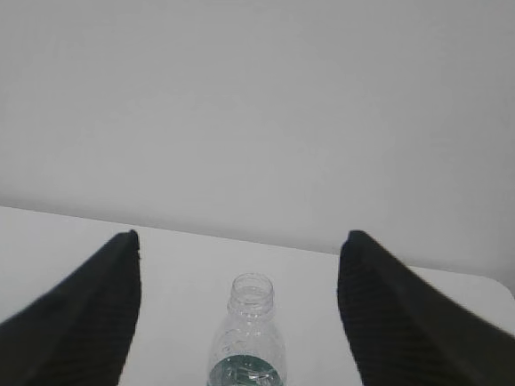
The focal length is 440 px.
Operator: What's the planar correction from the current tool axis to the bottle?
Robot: 0.010m to the right / 0.172m down.
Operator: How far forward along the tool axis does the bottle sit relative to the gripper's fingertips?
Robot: 0.122m.
